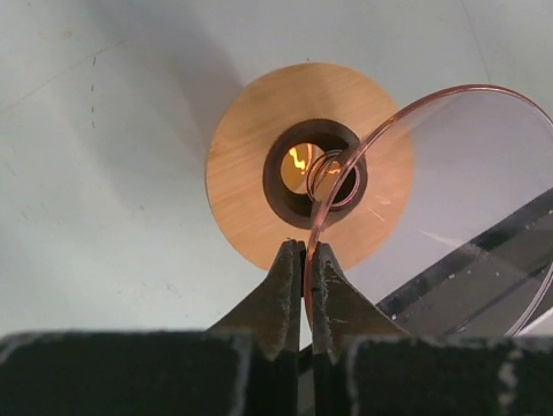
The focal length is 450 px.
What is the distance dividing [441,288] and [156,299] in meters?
0.258

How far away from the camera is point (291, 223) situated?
24.9 cm

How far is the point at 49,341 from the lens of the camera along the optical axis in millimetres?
36

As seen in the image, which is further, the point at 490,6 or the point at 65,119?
the point at 490,6

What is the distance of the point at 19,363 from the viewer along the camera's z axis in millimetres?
35

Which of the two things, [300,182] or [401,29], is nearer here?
[300,182]

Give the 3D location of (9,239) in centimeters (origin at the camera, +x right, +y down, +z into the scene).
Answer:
(-19.6, 2.3, 34.9)

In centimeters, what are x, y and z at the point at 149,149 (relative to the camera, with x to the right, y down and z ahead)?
(-9.8, -4.5, 35.7)

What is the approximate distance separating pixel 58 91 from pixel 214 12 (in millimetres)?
127

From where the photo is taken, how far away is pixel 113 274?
373mm

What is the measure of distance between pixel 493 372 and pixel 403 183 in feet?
0.599

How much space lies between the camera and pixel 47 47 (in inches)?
12.77

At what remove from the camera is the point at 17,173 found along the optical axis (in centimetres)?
34.0

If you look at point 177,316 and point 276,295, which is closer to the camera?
point 276,295

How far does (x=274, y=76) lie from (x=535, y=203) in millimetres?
136

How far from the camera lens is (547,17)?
16.40 inches

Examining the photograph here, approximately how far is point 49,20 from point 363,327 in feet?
1.089

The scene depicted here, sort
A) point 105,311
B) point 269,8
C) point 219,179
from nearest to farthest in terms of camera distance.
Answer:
point 219,179 < point 269,8 < point 105,311

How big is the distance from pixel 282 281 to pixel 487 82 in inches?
15.48

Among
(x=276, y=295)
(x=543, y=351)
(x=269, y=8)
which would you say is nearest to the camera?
(x=543, y=351)

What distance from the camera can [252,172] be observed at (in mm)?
236

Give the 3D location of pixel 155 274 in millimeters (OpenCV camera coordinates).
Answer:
(-99, 55, 382)

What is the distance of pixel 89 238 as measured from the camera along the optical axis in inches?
14.25
